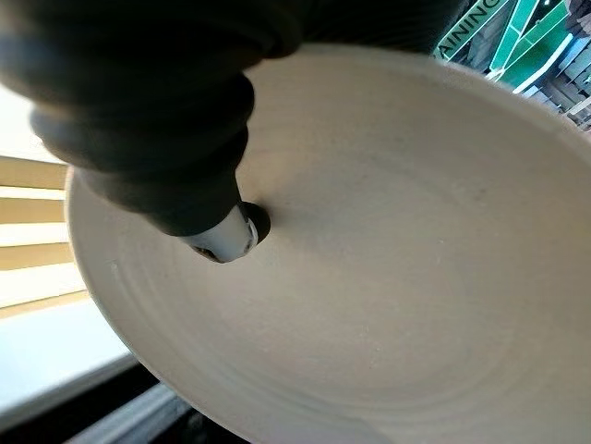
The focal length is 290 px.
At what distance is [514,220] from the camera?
0.087 m

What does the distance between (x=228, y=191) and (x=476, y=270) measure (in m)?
0.091

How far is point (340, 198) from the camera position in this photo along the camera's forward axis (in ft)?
0.363

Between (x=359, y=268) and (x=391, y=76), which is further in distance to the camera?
(x=359, y=268)

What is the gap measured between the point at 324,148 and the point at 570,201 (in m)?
0.068

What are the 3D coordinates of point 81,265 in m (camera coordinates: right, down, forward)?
(-0.092, 0.013, 0.135)

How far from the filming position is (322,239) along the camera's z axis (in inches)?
4.92

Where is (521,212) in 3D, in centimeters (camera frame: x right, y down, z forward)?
(6.9, -0.7, 8.4)

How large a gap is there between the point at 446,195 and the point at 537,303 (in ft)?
0.158

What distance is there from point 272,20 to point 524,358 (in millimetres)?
134

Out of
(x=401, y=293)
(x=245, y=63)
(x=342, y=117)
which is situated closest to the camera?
(x=245, y=63)

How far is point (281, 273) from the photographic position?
0.145m

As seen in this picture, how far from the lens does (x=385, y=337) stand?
13.7cm

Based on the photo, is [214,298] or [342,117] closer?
[342,117]

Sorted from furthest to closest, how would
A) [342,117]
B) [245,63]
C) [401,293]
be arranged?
[401,293], [342,117], [245,63]

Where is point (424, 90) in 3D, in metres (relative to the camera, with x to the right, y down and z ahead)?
(0.033, -0.034, 0.069)

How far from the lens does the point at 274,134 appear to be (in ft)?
0.333

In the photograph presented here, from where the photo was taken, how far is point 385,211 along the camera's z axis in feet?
0.348

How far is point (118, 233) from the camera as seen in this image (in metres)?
0.134

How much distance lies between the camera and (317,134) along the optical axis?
9.7cm

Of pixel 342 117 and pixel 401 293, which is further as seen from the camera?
pixel 401 293

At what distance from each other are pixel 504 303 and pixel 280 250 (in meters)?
0.089

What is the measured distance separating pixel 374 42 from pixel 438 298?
3.75 inches
